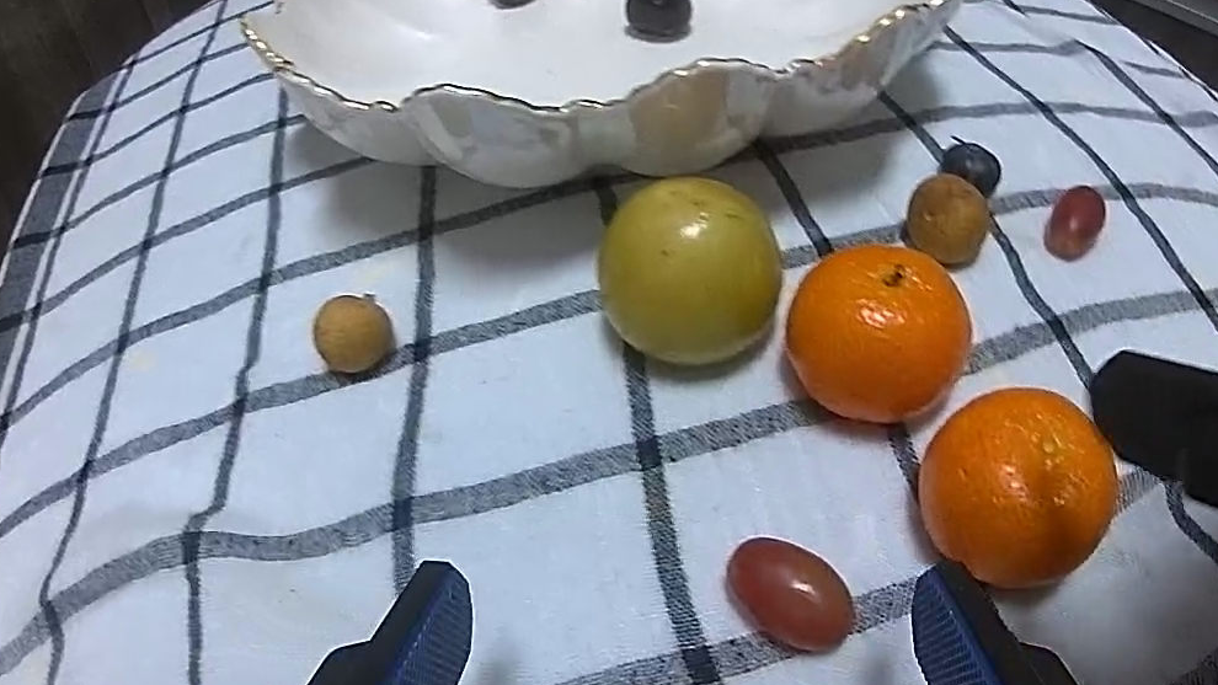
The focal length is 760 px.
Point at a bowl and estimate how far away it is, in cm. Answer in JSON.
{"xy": [455, 119], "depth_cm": 17.7}
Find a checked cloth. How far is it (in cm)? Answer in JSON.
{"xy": [234, 525], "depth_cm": 17.3}
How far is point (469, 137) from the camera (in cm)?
18.3
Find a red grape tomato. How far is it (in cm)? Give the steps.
Pixel: (790, 593)
Opposite edges: (735, 547), (843, 641)
Size in the image = sqrt((843 - 735)^2 + (641 - 547)^2) = 143 px
True size ≈ 3.0 cm
Distance = focal length * true size / size in the image = 760 * 3.0 / 143 = 15.9 cm
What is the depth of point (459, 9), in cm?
32.1
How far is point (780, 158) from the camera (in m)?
0.26
